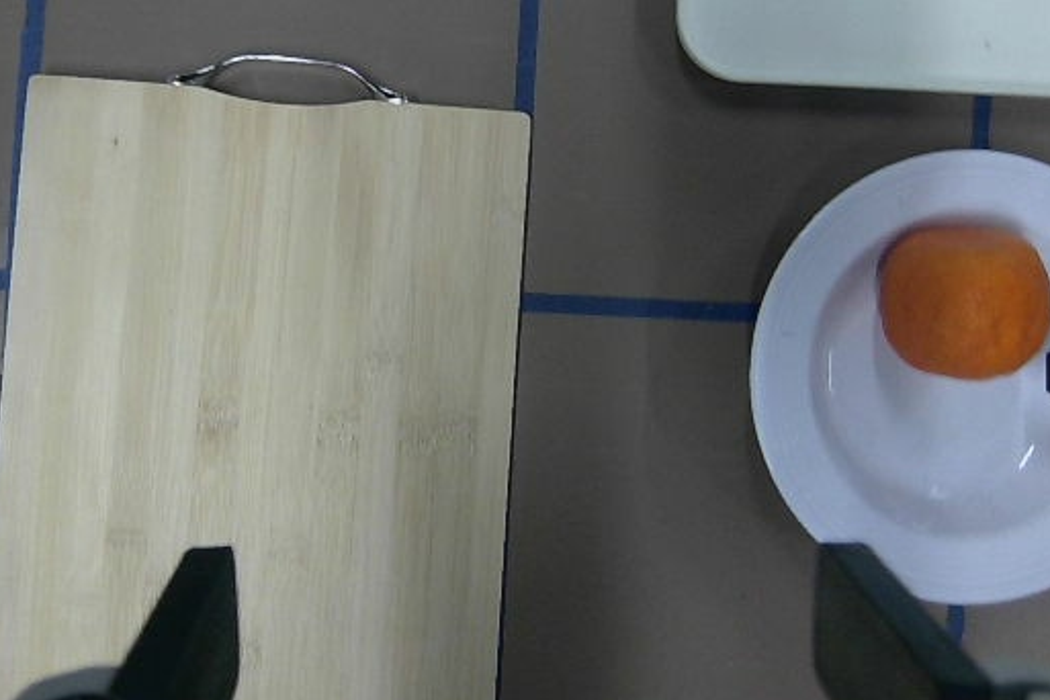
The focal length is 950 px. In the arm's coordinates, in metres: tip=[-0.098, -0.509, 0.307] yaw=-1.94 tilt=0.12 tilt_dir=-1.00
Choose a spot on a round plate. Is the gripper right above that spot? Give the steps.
Round plate: pixel (963, 477)
Going straight down, the gripper lands at: (426, 344)
Gap right in the picture ≈ 0.266 m
Gap up in the picture ≈ -0.072 m
Picture right, in the arm's axes = (cos(yaw), sin(yaw)) = (cos(-1.94), sin(-1.94)) = (-0.361, -0.933)
Picture up, in the arm's axes = (-sin(yaw), cos(yaw)) = (0.933, -0.361)
Move = gap right × picture right + gap up × picture up = 0.266 × (-0.361, -0.933) + (-0.072) × (0.933, -0.361) = (-0.163, -0.222) m
New position = tip + move = (-0.098, -0.509) + (-0.163, -0.222) = (-0.261, -0.731) m
Length of the move = √((-0.163)² + (-0.222)²) = 0.275 m
Lined up (within 0.02 m)? 0.275 ≥ 0.02, so no
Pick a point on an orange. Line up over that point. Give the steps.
Orange: pixel (963, 287)
Going straight down, the gripper lands at: (426, 344)
Gap right in the picture ≈ 0.241 m
Gap up in the picture ≈ 0.027 m
Picture right, in the arm's axes = (cos(yaw), sin(yaw)) = (cos(-1.94), sin(-1.94)) = (-0.361, -0.933)
Picture up, in the arm's axes = (-sin(yaw), cos(yaw)) = (0.933, -0.361)
Move = gap right × picture right + gap up × picture up = 0.241 × (-0.361, -0.933) + 0.027 × (0.933, -0.361) = (-0.062, -0.235) m
New position = tip + move = (-0.098, -0.509) + (-0.062, -0.235) = (-0.160, -0.744) m
Length of the move = √((-0.062)² + (-0.235)²) = 0.243 m
Lined up already (within 0.02 m)? 0.243 ≥ 0.02, so no
